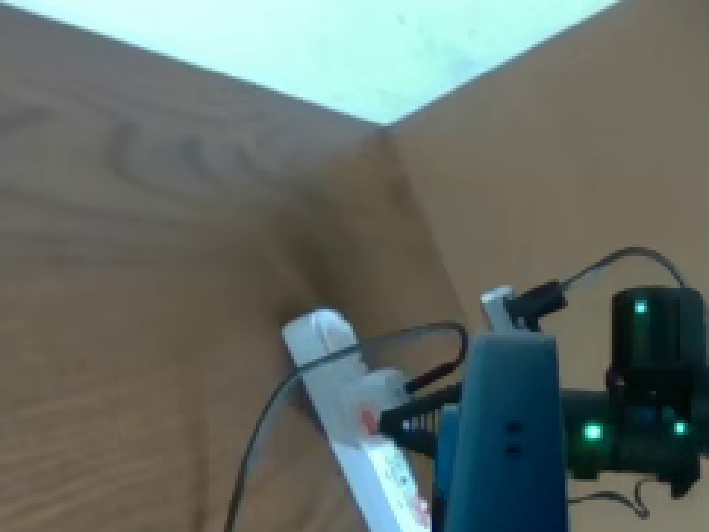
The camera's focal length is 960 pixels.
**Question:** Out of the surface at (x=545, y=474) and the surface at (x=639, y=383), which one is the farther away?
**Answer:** surface at (x=639, y=383)

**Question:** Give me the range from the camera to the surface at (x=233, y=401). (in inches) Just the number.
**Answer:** 24.0

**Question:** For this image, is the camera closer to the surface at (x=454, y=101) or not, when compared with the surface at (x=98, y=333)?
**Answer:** No.

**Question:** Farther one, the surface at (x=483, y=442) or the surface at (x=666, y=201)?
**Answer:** surface at (x=666, y=201)

